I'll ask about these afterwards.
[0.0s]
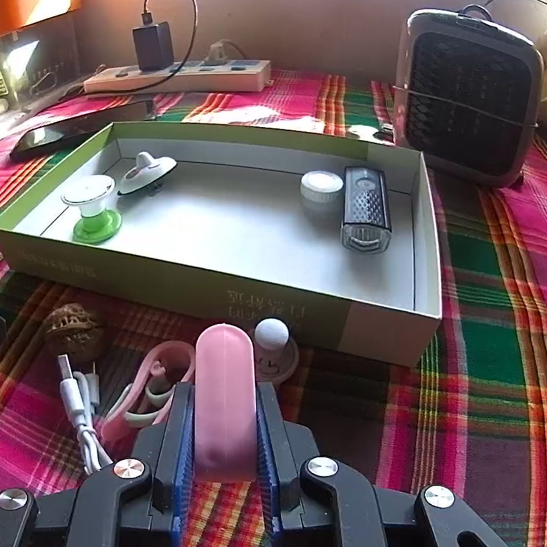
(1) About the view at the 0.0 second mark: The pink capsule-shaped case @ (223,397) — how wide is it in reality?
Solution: around 1.7 cm
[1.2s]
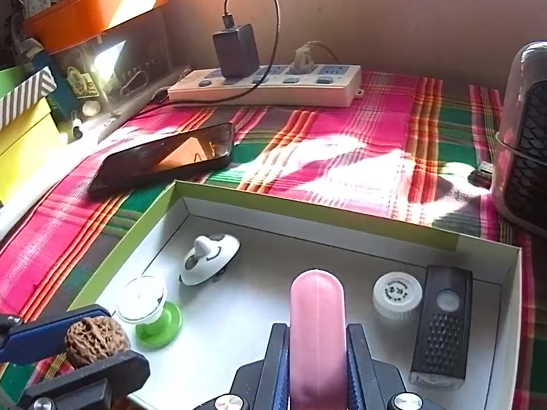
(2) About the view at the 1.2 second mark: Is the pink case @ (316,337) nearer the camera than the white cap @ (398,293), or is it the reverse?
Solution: the pink case
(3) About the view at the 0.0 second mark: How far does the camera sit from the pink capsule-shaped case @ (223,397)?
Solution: around 10.7 cm
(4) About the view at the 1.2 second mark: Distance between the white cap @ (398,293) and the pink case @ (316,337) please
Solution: around 9.0 cm
